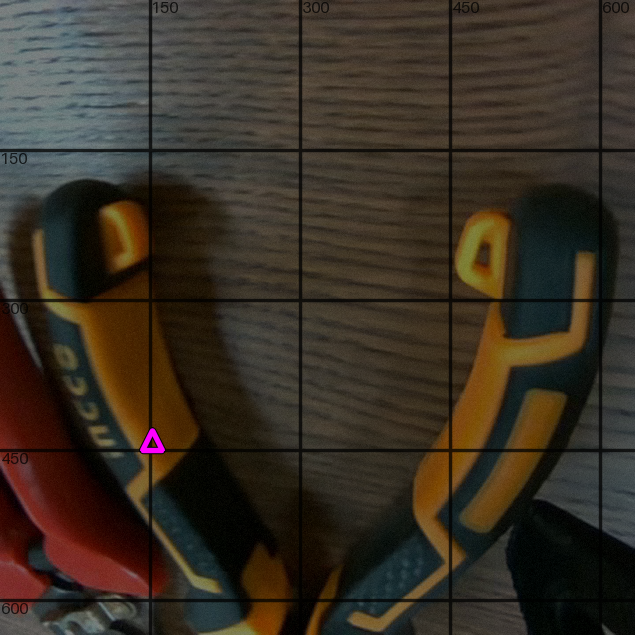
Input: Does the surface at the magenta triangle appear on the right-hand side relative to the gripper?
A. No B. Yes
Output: A
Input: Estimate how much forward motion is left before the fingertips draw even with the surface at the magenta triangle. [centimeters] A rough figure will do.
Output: 1 cm
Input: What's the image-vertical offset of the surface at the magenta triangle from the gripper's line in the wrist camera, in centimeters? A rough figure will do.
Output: Up: 1 cm
